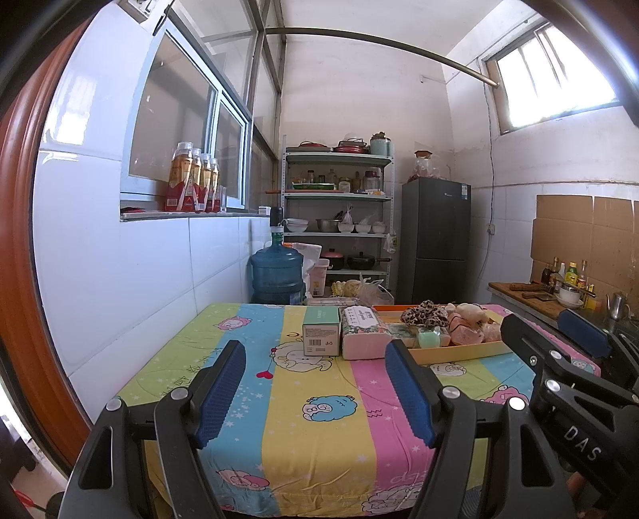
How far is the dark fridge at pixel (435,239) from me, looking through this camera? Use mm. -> Approximately 1959mm.
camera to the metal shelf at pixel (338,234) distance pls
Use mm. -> Approximately 2144mm.
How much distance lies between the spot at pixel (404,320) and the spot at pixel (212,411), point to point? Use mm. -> Approximately 437mm.
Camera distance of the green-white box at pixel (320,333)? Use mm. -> Approximately 422mm.
